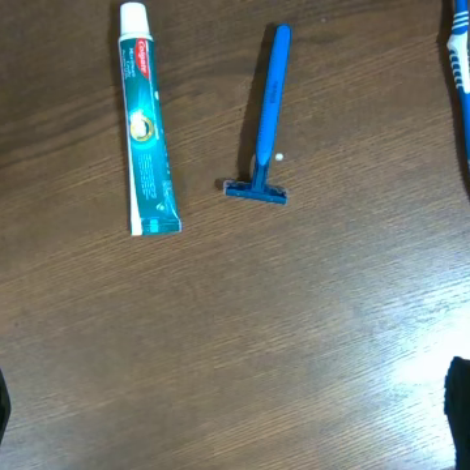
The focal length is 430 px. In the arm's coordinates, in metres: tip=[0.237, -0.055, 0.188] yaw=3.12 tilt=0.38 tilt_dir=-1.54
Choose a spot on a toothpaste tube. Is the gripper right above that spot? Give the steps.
Toothpaste tube: at (154, 213)
Spot straight below the gripper: (217, 270)
Gap right in the picture ≈ -0.042 m
Gap up in the picture ≈ 0.040 m
Picture right, in the arm's axes = (cos(yaw), sin(yaw)) = (cos(3.12), sin(3.12)) = (-1.000, 0.022)
Picture up, in the arm's axes = (-sin(yaw), cos(yaw)) = (-0.022, -1.000)
Move = gap right × picture right + gap up × picture up = -0.042 × (-1.000, 0.022) + 0.040 × (-0.022, -1.000) = (0.041, -0.041) m
Goal = tip + move = (0.237, -0.055) + (0.041, -0.041) = (0.278, -0.096) m
Length of the move = √(0.041² + (-0.041)²) = 0.058 m
Lined up (within 0.02 m)? 0.058 ≥ 0.02, so no
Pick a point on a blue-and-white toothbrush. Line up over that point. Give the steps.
Blue-and-white toothbrush: at (458, 39)
Spot straight below the gripper: (217, 270)
Gap right in the picture ≈ 0.154 m
Gap up in the picture ≈ 0.153 m
Picture right, in the arm's axes = (cos(yaw), sin(yaw)) = (cos(3.12), sin(3.12)) = (-1.000, 0.022)
Picture up, in the arm's axes = (-sin(yaw), cos(yaw)) = (-0.022, -1.000)
Move = gap right × picture right + gap up × picture up = 0.154 × (-1.000, 0.022) + 0.153 × (-0.022, -1.000) = (-0.157, -0.150) m
Goal = tip + move = (0.237, -0.055) + (-0.157, -0.150) = (0.080, -0.205) m
Length of the move = √((-0.157)² + (-0.150)²) = 0.217 m
Lined up before moving (within 0.02 m)? 0.217 ≥ 0.02, so no
